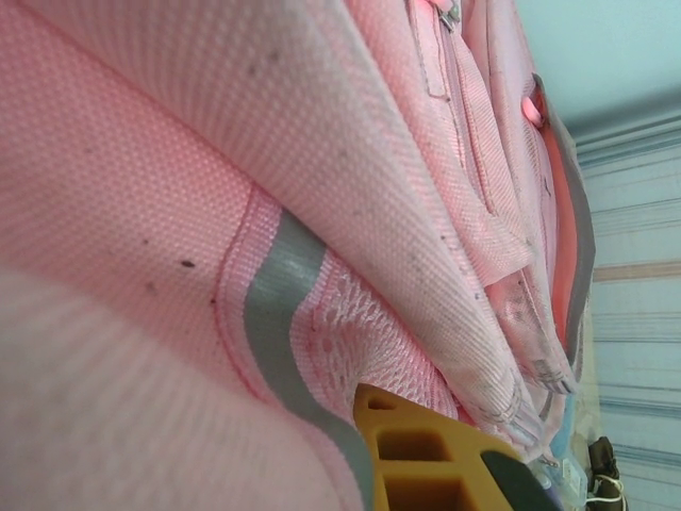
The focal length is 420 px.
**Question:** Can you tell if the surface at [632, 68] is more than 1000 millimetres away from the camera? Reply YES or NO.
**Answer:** NO

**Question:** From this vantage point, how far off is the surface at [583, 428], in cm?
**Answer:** Relative to the camera, the surface at [583, 428] sits at a depth of 56.3 centimetres.

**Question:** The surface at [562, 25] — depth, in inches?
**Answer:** The estimated depth of the surface at [562, 25] from the camera is 23.7 inches.

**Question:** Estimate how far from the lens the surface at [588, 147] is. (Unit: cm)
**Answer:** Seen from the camera, the surface at [588, 147] lies at a depth of 80.5 centimetres.

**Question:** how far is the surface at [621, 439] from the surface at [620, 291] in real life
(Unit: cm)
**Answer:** The distance of the surface at [620, 291] from the surface at [621, 439] is about 24.5 centimetres.

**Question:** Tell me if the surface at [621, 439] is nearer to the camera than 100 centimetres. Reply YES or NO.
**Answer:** YES

